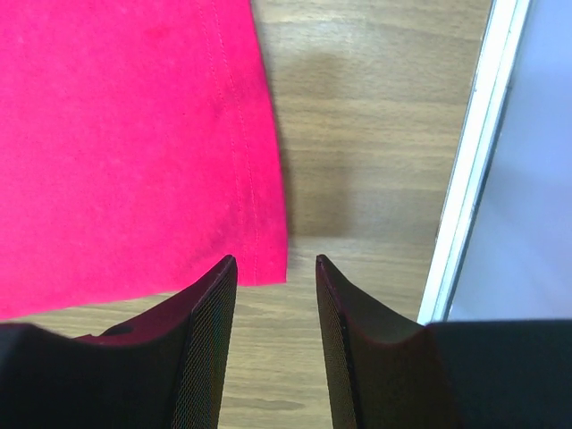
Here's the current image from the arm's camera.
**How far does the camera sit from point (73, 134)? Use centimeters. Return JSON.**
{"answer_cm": 17.7}

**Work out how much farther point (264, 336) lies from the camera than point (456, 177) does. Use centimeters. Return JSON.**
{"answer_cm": 3.7}

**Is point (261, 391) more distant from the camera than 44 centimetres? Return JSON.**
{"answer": false}

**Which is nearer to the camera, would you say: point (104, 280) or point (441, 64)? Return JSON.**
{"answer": "point (441, 64)"}

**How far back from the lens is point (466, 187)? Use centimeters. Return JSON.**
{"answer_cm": 19.1}

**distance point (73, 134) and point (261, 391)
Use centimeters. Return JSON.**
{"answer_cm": 19.0}

